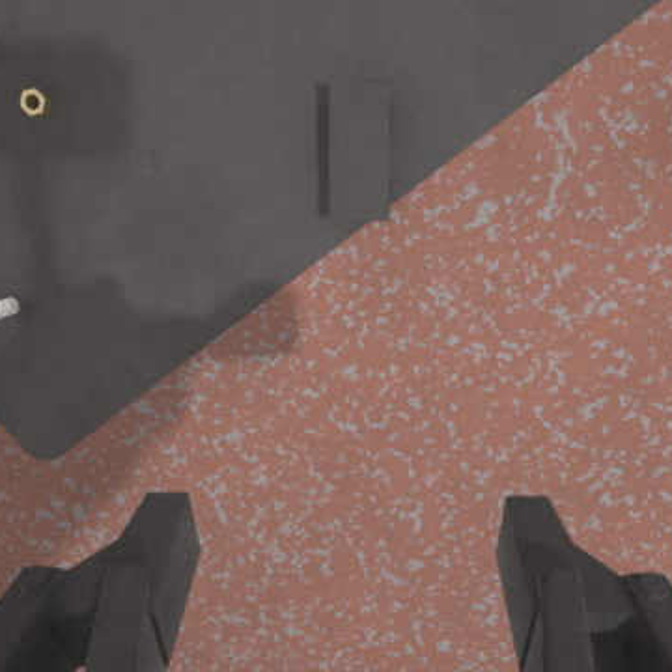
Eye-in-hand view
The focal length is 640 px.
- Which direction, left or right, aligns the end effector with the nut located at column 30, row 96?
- Left.
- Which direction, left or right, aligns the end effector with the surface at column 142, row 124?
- Left.
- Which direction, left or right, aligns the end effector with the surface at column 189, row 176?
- Left.
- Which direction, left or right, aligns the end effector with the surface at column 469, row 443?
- Right.
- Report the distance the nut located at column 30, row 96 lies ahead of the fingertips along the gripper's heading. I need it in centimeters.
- 28.1 cm.
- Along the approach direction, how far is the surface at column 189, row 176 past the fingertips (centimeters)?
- 26.5 cm.
